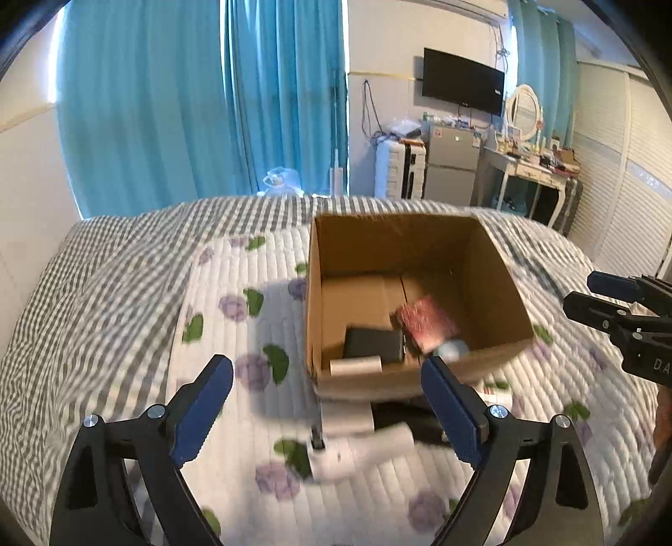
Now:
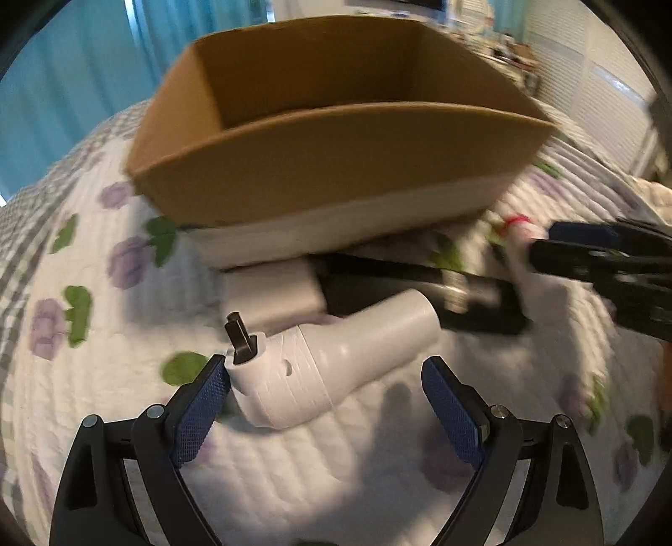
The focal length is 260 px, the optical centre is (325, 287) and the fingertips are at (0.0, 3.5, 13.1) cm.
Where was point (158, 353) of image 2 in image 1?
[272, 436]
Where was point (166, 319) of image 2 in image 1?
[280, 417]
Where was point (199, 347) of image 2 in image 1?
[298, 437]
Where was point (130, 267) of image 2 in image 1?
[253, 377]
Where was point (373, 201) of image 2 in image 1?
[416, 386]
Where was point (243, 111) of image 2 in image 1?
[337, 271]
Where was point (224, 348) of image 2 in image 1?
[308, 440]
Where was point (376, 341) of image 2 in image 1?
[382, 450]
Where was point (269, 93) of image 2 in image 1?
[359, 263]
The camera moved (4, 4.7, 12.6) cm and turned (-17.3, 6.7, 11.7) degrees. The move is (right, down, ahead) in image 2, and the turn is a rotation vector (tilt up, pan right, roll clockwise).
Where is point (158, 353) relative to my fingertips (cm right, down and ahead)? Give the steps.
In image 1: (272, 436)
Lens distortion: too large to triangulate
Depth: about 12.2 cm
Right of the camera: about -9.6 cm
Down from the camera: about 3.8 cm
From the fingertips = (right, down, depth) - fingertips = (-9.6, 3.8, 12.2) - (0.0, 3.5, 13.1) = (-9.6, 0.3, -0.9) cm
Would closing now pinch that exact spot? no
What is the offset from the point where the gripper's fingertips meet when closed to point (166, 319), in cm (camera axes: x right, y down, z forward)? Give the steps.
In image 1: (280, 417)
Lens distortion: too large to triangulate
Depth: about 13.2 cm
Right of the camera: about -9.4 cm
Down from the camera: about 1.9 cm
From the fingertips = (right, down, depth) - fingertips = (-9.4, 1.9, 13.2) - (0.0, 3.5, 13.1) = (-9.4, -1.6, 0.1) cm
Would closing now pinch that exact spot? no
